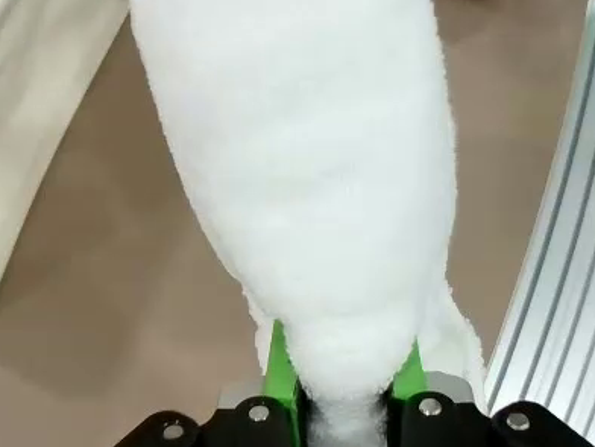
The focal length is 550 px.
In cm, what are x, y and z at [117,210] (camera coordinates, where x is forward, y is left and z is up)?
(34.1, 11.6, 0.7)

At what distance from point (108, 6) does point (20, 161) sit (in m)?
0.114

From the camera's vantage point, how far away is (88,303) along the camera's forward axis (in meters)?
0.333

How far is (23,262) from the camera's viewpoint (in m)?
0.333

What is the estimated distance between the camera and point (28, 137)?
30.1 cm

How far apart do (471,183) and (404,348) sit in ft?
0.815

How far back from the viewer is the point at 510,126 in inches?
14.38

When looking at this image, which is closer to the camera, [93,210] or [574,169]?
[93,210]

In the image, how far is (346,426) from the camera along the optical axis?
14.0 centimetres

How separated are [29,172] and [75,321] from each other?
9.8 centimetres

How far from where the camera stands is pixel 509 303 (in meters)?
0.351

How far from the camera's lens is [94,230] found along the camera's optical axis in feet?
1.110

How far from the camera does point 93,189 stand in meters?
0.341

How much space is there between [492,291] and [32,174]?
311 millimetres

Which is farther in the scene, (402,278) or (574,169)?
(574,169)

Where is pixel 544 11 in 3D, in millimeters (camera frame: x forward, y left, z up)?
(379, -192, 165)

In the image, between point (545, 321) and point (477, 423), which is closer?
point (477, 423)

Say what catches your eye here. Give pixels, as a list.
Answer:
- white towel [293,113]
